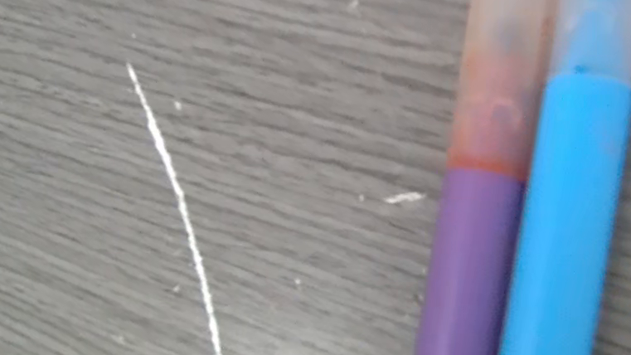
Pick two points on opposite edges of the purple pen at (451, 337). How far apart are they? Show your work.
Real size ≈ 1.4 cm
Edge pixels: (417, 332), (497, 345)
Apparent size = √((497 − 417)² + (345 − 332)²) = 81 px
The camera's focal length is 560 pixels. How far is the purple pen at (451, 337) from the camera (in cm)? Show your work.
Distance from the camera = focal length × real size ÷ apparent size = 560 × 1.4 ÷ 81 = 9.7 cm
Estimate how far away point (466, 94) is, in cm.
9.9
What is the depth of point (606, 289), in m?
0.101
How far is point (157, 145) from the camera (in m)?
0.127
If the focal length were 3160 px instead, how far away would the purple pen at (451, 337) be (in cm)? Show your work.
Distance from the camera = focal length × real size ÷ apparent size = 3160 × 1.4 ÷ 81 = 54.6 cm
